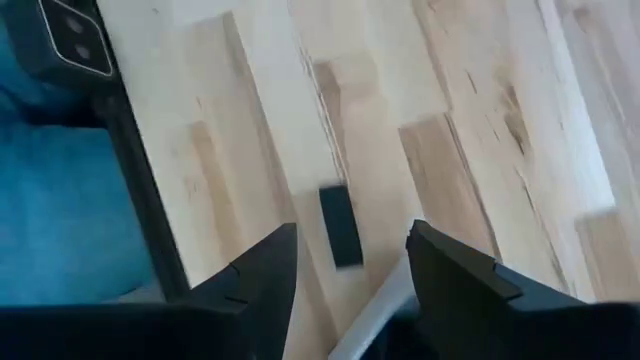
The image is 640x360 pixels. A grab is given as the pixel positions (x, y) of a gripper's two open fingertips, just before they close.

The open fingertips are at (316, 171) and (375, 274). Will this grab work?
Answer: No

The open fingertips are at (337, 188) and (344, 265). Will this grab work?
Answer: No

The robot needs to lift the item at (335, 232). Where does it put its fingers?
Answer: [[312, 231], [371, 218]]

